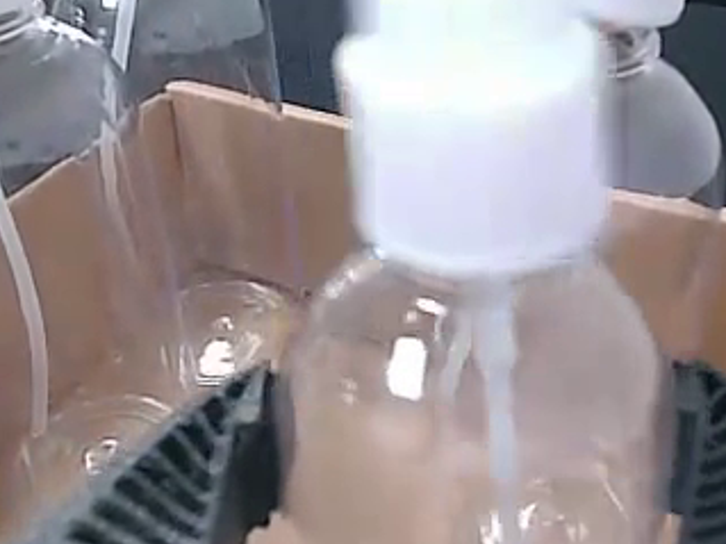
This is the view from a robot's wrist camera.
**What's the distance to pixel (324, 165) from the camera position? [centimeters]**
22.2 centimeters

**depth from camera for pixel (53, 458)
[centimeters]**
20.7 centimeters

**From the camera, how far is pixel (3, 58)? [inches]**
5.7 inches

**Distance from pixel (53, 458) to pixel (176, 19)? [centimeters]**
8.9 centimeters

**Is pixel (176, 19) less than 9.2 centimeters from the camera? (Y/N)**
N

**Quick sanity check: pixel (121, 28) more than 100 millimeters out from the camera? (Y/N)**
Y

